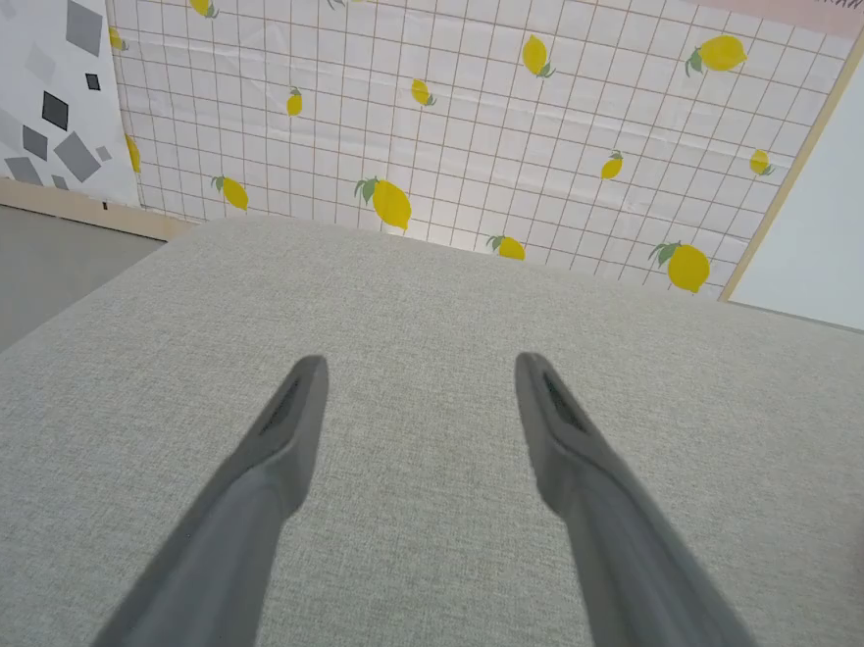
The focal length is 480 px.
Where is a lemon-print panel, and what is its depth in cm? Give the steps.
Pixel: (464, 126)
Endpoints: (137, 148), (803, 148)
Size in the image = 803 - 137 = 666 px
Actual size: about 122.9 cm
Distance from the camera = focal length * actual size / size in the image = 480 * 122.9 / 666 = 88.6 cm
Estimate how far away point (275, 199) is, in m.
0.993
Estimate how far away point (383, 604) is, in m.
0.180
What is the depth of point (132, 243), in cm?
108.8
